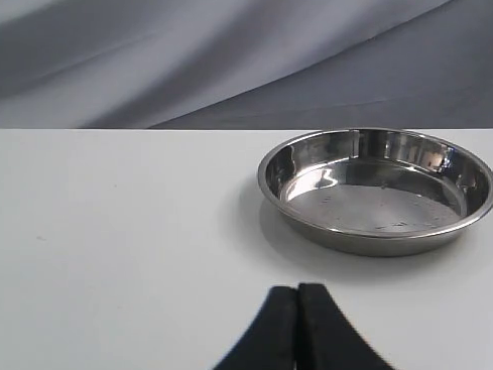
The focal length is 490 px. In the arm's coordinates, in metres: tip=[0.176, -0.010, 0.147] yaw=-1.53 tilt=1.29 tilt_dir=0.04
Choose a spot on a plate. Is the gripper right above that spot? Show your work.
Plate: at (380, 188)
Where the gripper would land: below the image
Error right in the image ≈ 0.100 m
Error up in the image ≈ 0.382 m
Image right, in the arm's axes = (cos(yaw), sin(yaw)) = (cos(-1.53), sin(-1.53)) = (0.041, -0.999)
Image up, in the arm's axes = (-sin(yaw), cos(yaw)) = (0.999, 0.041)
Move = error right × image right + error up × image up = 0.100 × (0.041, -0.999) + 0.382 × (0.999, 0.041) = (0.386, -0.084) m
Goal = tip + move = (0.176, -0.010) + (0.386, -0.084) = (0.562, -0.094) m
Distance to move = √(0.386² + (-0.084)²) = 0.395 m
Lined up (within 0.02 m)? 0.395 ≥ 0.02, so no
